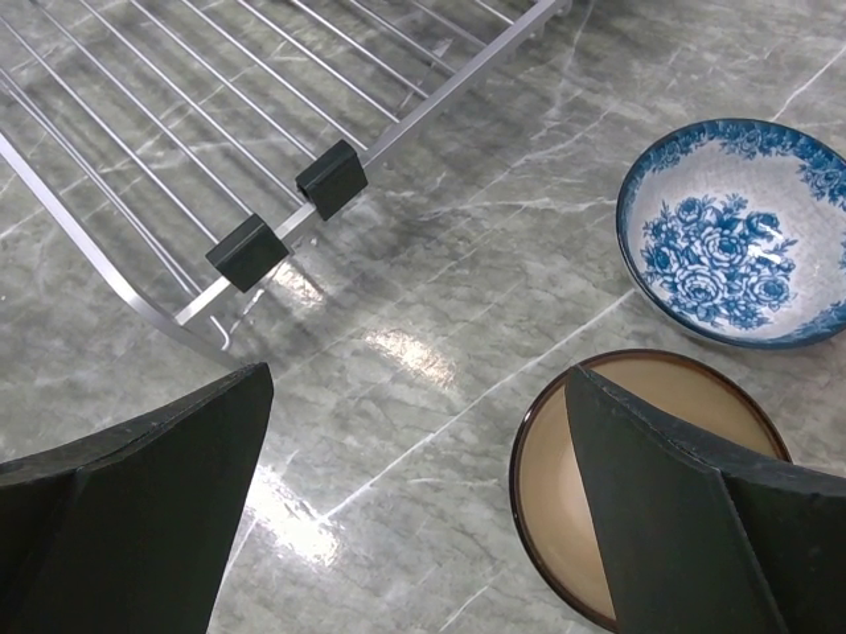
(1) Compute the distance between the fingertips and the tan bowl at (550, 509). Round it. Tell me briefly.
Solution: Around 0.10 meters to the tan bowl at (550, 509).
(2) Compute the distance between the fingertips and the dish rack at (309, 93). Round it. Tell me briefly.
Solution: Around 0.28 meters to the dish rack.
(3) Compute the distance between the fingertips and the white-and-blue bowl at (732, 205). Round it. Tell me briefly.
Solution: Around 0.23 meters to the white-and-blue bowl at (732, 205).
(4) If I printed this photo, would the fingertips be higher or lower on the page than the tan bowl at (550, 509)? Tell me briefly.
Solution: The fingertips are higher in the photo.
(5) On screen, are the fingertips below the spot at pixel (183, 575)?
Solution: No.
